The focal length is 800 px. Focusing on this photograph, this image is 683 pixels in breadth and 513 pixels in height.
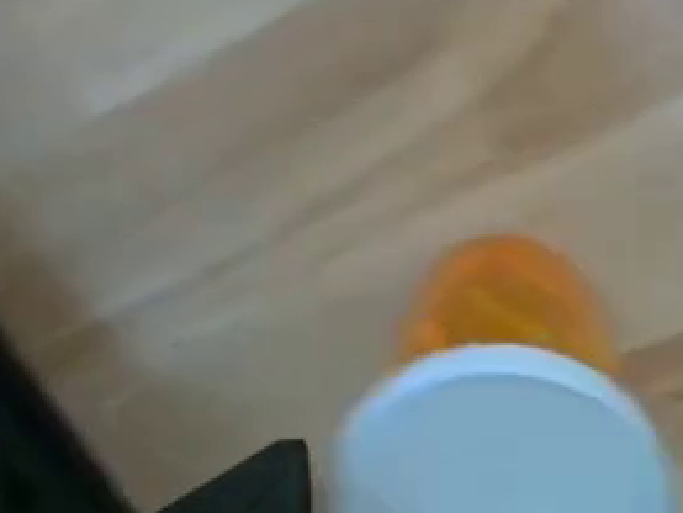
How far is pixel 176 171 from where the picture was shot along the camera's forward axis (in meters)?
0.16

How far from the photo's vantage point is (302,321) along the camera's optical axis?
0.17m

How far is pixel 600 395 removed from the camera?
0.09 metres

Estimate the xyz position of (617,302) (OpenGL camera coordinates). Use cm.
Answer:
(5.5, -0.9, -15.4)

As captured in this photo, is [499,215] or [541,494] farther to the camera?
[499,215]

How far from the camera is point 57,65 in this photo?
159 mm

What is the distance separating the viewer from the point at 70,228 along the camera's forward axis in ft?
0.56

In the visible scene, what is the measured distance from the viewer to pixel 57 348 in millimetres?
179

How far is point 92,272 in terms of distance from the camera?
0.17m

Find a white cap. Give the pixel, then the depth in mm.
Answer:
(501, 504), 101 mm

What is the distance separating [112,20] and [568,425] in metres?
0.11

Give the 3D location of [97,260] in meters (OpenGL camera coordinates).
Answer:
(-0.049, -0.001, -0.171)

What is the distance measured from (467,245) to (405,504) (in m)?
0.07

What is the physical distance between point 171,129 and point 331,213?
1.33 inches

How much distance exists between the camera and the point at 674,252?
0.15 metres

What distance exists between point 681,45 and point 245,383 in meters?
0.11

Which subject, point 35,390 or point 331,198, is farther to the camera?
point 35,390

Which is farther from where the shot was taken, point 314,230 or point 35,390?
point 35,390
